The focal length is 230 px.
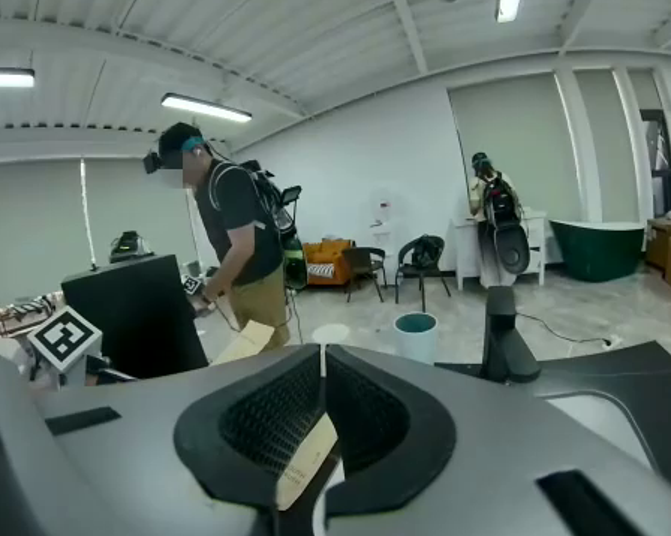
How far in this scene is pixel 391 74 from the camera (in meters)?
2.211

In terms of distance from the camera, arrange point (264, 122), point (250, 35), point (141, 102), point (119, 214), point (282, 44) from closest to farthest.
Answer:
point (250, 35)
point (282, 44)
point (141, 102)
point (119, 214)
point (264, 122)

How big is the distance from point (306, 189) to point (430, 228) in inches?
76.26

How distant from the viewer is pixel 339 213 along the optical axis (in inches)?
127.69

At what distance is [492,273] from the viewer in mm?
1993

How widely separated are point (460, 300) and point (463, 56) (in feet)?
9.240

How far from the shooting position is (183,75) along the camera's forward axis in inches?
55.08

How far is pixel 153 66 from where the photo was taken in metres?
1.139

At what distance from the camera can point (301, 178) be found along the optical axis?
335.7 cm

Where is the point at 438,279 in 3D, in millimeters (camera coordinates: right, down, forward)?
(1318, 168, 2813)

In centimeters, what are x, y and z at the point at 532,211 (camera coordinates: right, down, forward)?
(209.6, -51.7, 193.0)

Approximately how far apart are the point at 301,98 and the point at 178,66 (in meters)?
1.788

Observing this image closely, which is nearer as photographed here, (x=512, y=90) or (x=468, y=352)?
(x=468, y=352)

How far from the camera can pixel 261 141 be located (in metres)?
3.483

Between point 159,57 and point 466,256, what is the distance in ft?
11.794

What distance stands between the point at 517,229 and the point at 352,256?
1645mm

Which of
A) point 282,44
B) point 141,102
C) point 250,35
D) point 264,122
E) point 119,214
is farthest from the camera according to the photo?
point 264,122

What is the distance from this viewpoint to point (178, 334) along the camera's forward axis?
0.653 m

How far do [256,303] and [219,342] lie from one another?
1.498 m

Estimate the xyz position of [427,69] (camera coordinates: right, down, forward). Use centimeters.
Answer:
(114.4, -231.3, 197.9)

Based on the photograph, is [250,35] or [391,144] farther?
[391,144]

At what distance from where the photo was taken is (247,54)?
1.551 m

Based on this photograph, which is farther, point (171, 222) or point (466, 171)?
point (171, 222)
